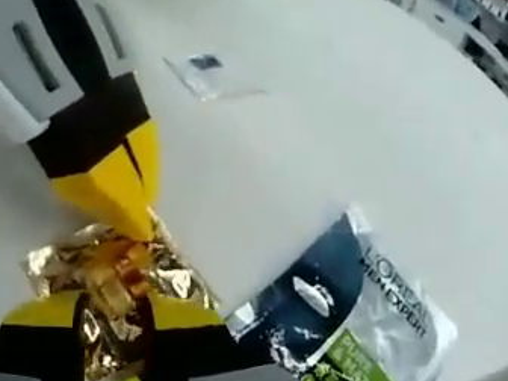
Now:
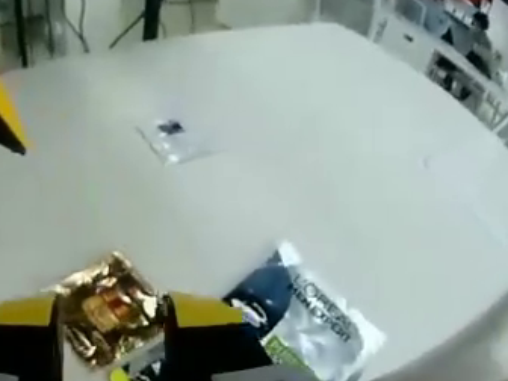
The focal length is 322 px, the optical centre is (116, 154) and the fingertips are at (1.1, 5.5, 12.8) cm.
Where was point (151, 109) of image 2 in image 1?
[182, 44]
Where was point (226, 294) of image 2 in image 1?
[287, 268]
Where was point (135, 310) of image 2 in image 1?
[159, 288]
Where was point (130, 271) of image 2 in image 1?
[156, 233]
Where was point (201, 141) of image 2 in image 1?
[240, 79]
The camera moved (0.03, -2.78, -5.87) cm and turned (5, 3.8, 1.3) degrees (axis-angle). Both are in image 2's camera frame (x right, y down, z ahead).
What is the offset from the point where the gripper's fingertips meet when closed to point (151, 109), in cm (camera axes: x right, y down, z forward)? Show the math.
In image 1: (182, 44)
Lens distortion: too large to triangulate
Depth ≈ 35.0 cm
Right of the camera = (x - centre x) × depth / focal length = (151 - 116) × 35.0 / 322 = 3.8 cm
Down from the camera = (y - centre y) × depth / focal length = (109 - 154) × 35.0 / 322 = -4.9 cm
From the fingertips = (right, down, depth) - fingertips = (3.8, -4.9, 35.0) - (1.1, 5.5, 12.8) = (2.7, -10.4, 22.2) cm
Would closing now pinch that exact spot? no
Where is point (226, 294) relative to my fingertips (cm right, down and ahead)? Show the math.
In image 1: (287, 268)
Lens distortion: too large to triangulate
Depth ≈ 19.0 cm
Right of the camera ≈ 7.3 cm
Down from the camera ≈ 9.3 cm
From the fingertips = (right, down, depth) - fingertips = (7.3, 9.3, 19.0) - (1.1, 5.5, 12.8) = (6.2, 3.8, 6.2) cm
Would closing now pinch that exact spot? no
